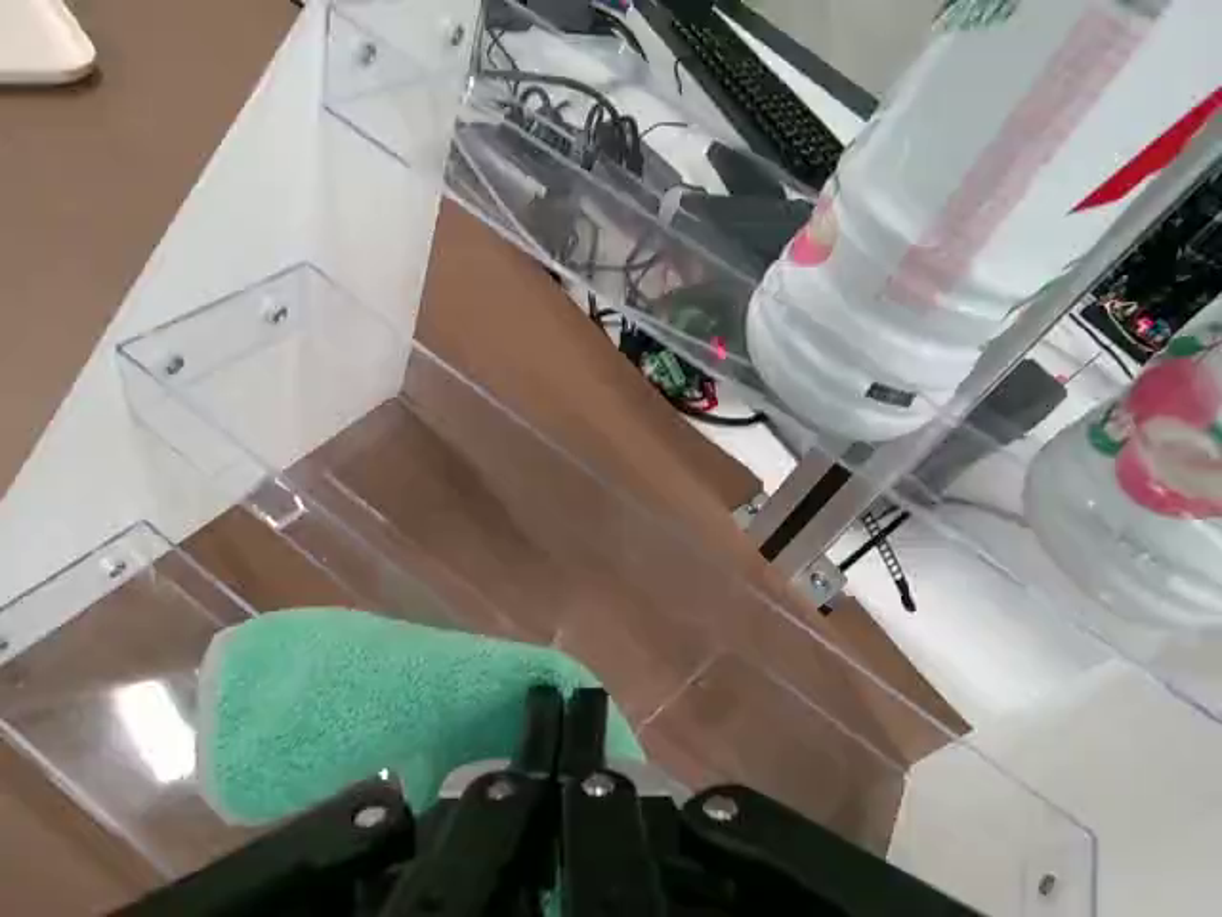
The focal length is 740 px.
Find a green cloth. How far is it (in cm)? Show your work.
Location: (384, 717)
Opposite edges: (194, 725), (593, 686)
Span in pixels = √((593 - 194)² + (725 - 686)²) = 401 px
Real span ≈ 8.0 cm
Distance = focal length · real span / span in pixels = 740 · 8.0 / 401 = 14.8 cm
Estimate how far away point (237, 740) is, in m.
0.15
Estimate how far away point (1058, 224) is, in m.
0.16
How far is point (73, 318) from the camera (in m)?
0.38
